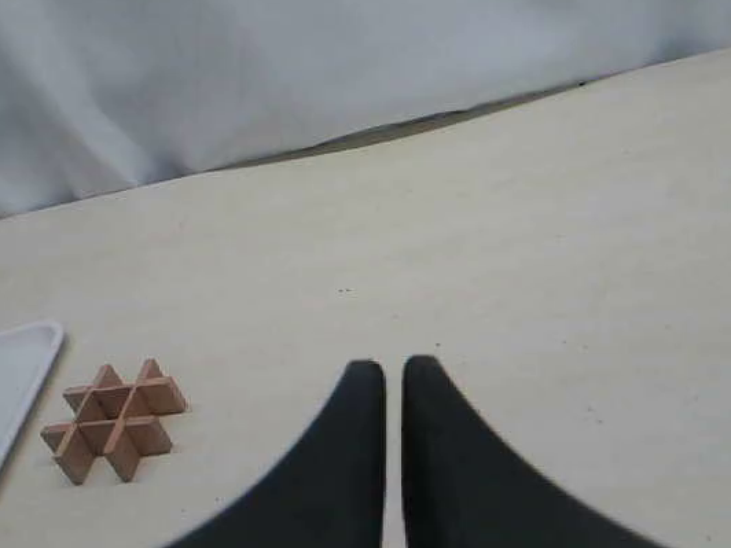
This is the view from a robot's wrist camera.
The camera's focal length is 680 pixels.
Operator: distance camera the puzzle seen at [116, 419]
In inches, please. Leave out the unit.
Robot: 17.2
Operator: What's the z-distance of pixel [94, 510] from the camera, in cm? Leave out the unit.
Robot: 38.3
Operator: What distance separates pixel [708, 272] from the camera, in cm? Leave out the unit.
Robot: 40.6
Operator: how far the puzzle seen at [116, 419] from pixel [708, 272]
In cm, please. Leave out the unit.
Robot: 37.6
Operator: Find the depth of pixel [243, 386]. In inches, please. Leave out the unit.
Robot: 17.1
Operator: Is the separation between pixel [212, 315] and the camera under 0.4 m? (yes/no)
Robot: No
